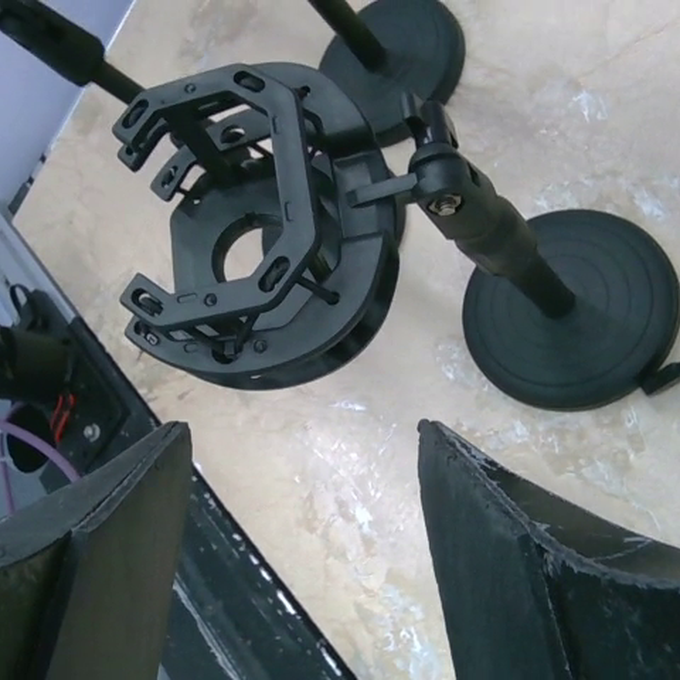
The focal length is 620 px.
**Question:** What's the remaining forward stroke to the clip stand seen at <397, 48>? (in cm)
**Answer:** Approx. 34.6 cm

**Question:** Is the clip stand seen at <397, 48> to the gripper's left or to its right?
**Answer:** Right

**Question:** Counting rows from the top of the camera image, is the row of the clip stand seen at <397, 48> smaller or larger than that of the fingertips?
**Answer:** Smaller

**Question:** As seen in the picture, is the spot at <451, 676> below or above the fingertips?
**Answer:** Below

